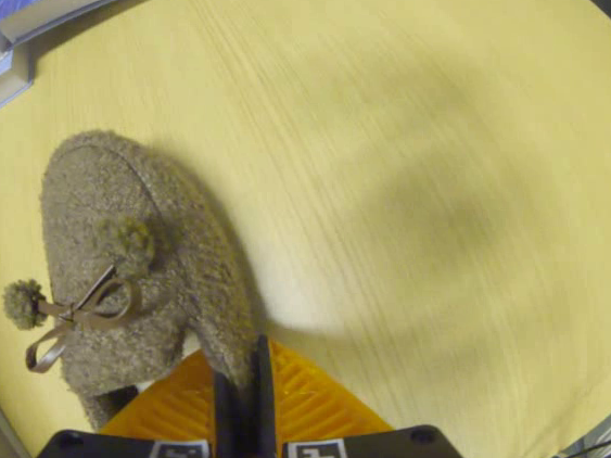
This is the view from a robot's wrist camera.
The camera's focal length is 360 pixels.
Question: Please verify whether the lens is less than 13 inches from point (x=338, y=280).
Answer: yes

Question: From this vantage point, how far off is point (x=407, y=382)? Tell me briefly.
Answer: The estimated depth of point (x=407, y=382) from the camera is 6.6 inches.

Question: Depth estimate for point (x=234, y=224), please. Tell me briefly.
Answer: The camera is separated from point (x=234, y=224) by 7.3 inches.

Question: Point (x=267, y=115) and point (x=411, y=422): which of them is farther from the lens? Tell me briefly.
Answer: Between point (x=411, y=422) and point (x=267, y=115), the one that lies farther from the camera is point (x=267, y=115).

Question: How far is point (x=338, y=280) away from point (x=503, y=395)? Tell me briefly.
Answer: Between point (x=338, y=280) and point (x=503, y=395), the distance is 5.2 inches.

Question: Where along the depth axis is point (x=503, y=395), counting from the camera? Tell me briefly.
Answer: Along the camera's viewing axis, point (x=503, y=395) is 6.4 inches out.

Question: How far back from the lens is point (x=215, y=38)? Tell me briefly.
Answer: The estimated depth of point (x=215, y=38) from the camera is 8.4 inches.

